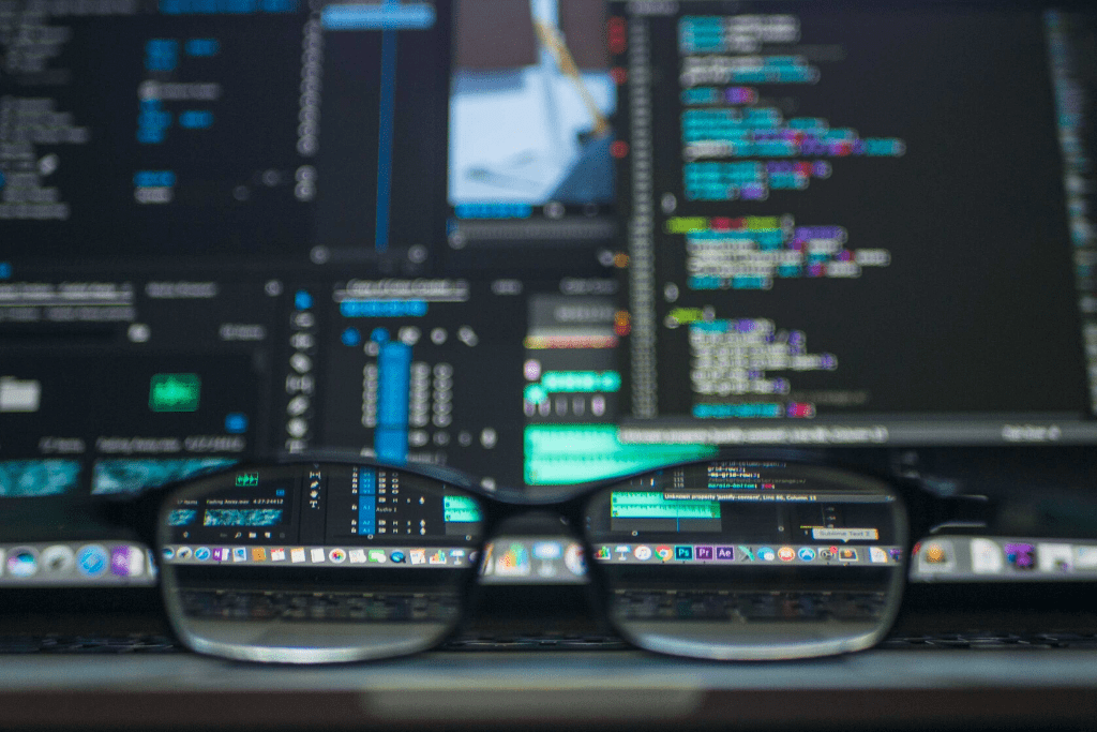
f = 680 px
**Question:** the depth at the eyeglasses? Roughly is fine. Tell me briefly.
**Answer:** Maybe 0.11 m.

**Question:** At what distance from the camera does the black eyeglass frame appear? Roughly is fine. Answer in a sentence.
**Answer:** The black eyeglass frame sits about 0.11 m away.

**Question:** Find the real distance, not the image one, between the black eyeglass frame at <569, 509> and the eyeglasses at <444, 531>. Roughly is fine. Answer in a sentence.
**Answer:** My estimate is 0.02 m.

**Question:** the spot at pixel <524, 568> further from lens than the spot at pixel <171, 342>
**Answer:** No.

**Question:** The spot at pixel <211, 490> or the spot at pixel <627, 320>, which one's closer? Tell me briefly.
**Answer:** the spot at pixel <211, 490>

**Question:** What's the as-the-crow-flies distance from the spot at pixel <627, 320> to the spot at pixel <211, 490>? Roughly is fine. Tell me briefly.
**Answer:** ~0.09 m

